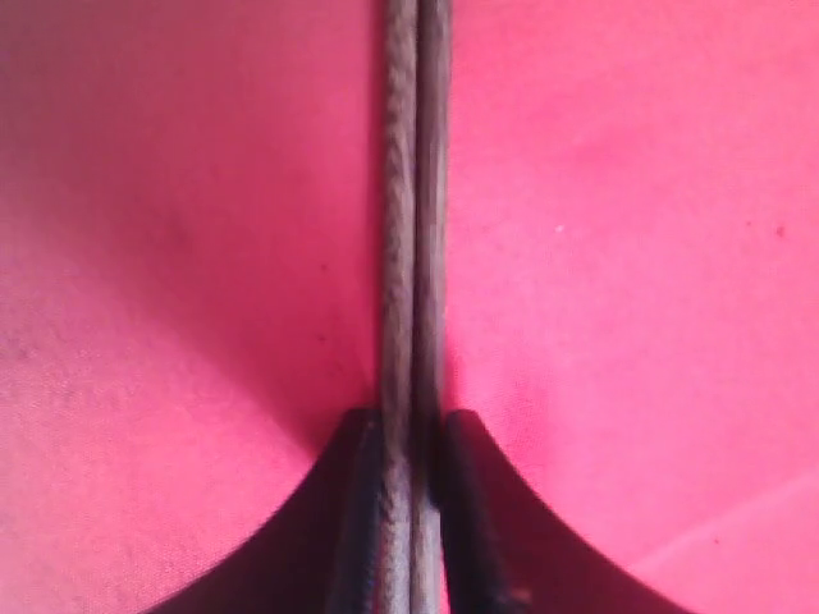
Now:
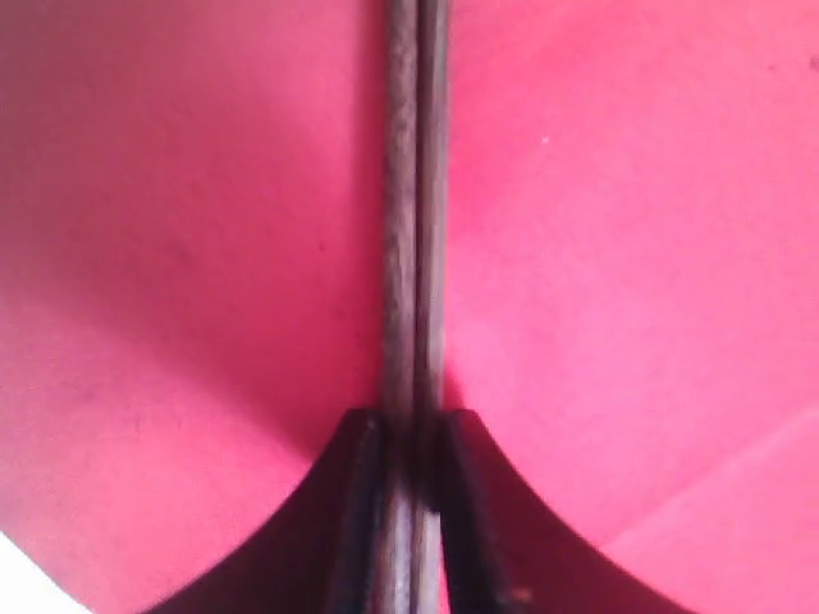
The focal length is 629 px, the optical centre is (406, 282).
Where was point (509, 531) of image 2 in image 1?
on the gripper
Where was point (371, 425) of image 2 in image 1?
on the gripper
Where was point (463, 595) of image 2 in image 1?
on the gripper
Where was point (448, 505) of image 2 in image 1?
on the gripper
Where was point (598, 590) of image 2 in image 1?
on the gripper
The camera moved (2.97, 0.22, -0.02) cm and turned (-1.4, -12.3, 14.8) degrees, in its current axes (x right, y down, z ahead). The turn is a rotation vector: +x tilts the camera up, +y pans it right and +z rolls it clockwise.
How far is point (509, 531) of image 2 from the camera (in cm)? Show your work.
Same point in image 1: it moves with the camera, so can't triangulate
Depth by eye ≈ 7.7 cm
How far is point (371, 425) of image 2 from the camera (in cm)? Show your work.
Same point in image 1: it moves with the camera, so can't triangulate
Depth by eye ≈ 10.8 cm
